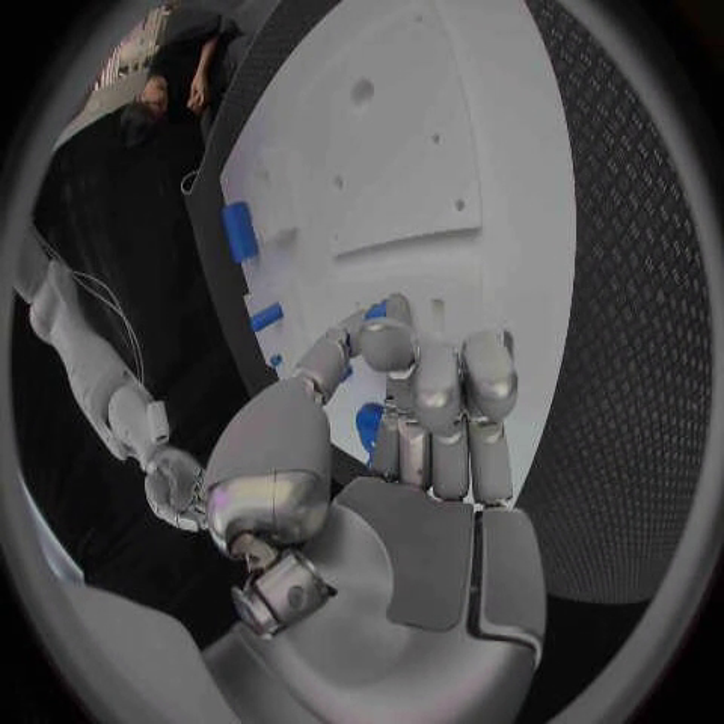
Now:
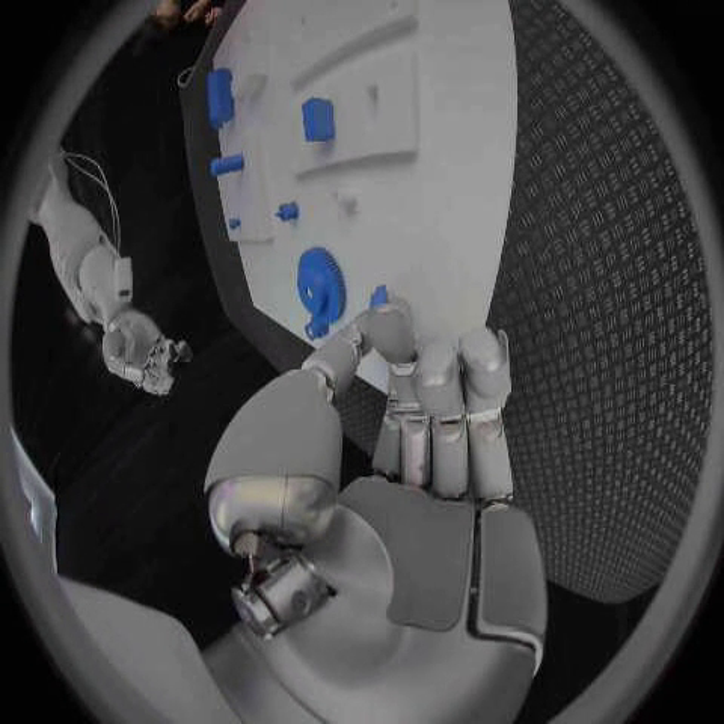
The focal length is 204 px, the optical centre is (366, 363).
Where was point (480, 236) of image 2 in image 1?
[528, 419]
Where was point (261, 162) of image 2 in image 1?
[301, 314]
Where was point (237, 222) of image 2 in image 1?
[278, 358]
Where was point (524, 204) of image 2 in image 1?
[564, 394]
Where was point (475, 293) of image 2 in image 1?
[522, 452]
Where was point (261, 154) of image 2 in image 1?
[300, 306]
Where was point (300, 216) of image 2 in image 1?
[355, 376]
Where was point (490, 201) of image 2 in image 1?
[539, 396]
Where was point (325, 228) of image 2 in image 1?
[384, 393]
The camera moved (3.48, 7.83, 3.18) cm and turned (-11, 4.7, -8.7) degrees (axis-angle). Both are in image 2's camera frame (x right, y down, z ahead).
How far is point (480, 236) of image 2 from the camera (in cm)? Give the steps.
Match in image 1: (528, 419)
Lens distortion: too large to triangulate
Depth by eye ≈ 9.1 cm
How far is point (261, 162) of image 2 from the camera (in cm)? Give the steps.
Match in image 1: (301, 314)
Lens distortion: too large to triangulate
Depth by eye ≈ 15.7 cm
